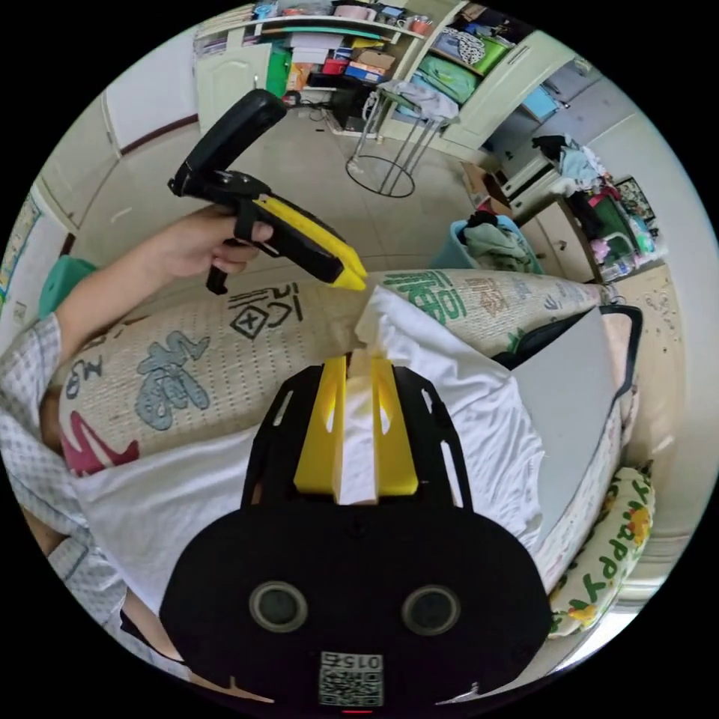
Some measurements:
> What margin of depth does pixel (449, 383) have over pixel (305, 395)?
13.1 centimeters
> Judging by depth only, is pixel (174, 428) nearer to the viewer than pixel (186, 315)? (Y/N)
Y
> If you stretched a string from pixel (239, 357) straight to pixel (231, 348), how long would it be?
1.3 centimeters
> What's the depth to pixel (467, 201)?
116.4 centimeters
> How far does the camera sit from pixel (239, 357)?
18.0 centimeters
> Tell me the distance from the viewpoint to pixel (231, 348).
17.9 centimeters
